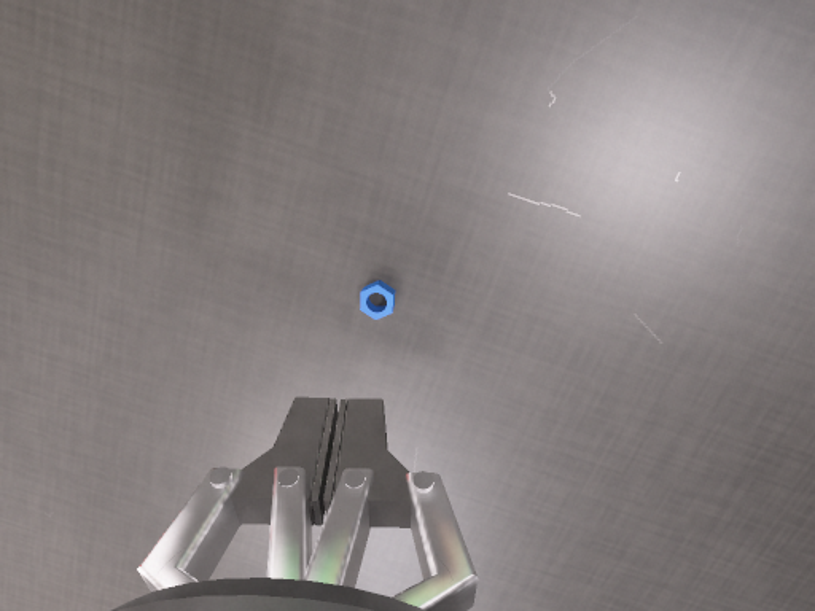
### Quick one: lateral offset from the jaws to the nut (cm)? Answer in JSON. Positive means right.
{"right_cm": 0.2}

### Is the arm lined up on the spot at x=78, y=134, give or take 5 cm? Answer in JSON.
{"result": false}

### How far must the jaws travel forward to reach the level of the spot at x=489, y=521 (cm)? Answer in JSON.
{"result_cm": 4.1}

### Check the distance from my fingertips to the spot at x=534, y=544. In cm, please. Answer in JSON.
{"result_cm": 15.5}

### How far forward is the nut, measured from the fingertips along where the gripper points (cm)? Answer in JSON.
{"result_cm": 7.0}

### Forward gap along the gripper's axis between gripper tips and the spot at x=78, y=134 (cm)? Answer in JSON.
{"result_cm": 9.9}

